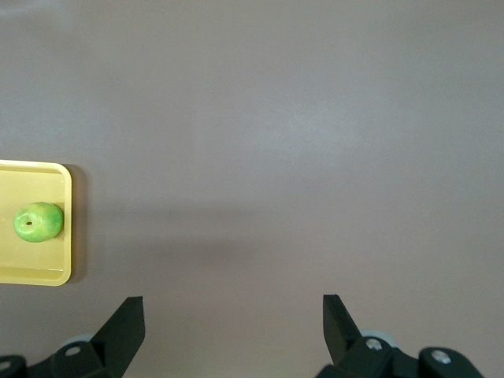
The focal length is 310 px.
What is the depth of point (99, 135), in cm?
64.4
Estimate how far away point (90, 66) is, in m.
0.63
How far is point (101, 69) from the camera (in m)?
0.63
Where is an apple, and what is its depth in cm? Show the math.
Pixel: (37, 220)
Edge pixels: (36, 202), (40, 241)
Apparent size = √((40 − 36)² + (241 − 202)²) = 39 px
Physical size ≈ 8.0 cm
Depth = focal length × physical size ÷ apparent size = 310 × 8.0 ÷ 39 = 63.6 cm
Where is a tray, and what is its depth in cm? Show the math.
Pixel: (28, 263)
Edge pixels: (35, 162), (35, 284)
Apparent size = 284 − 162 = 122 px
Physical size ≈ 26.5 cm
Depth = focal length × physical size ÷ apparent size = 310 × 26.5 ÷ 122 = 67.3 cm
